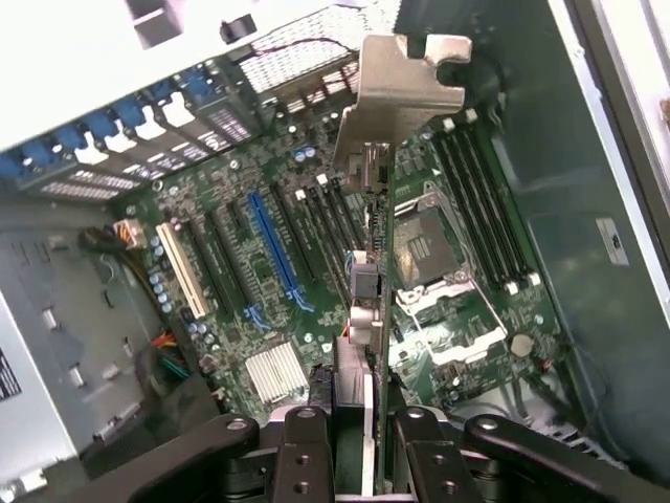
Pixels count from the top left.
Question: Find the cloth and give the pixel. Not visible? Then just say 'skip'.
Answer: skip

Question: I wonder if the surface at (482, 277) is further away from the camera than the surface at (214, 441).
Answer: Yes

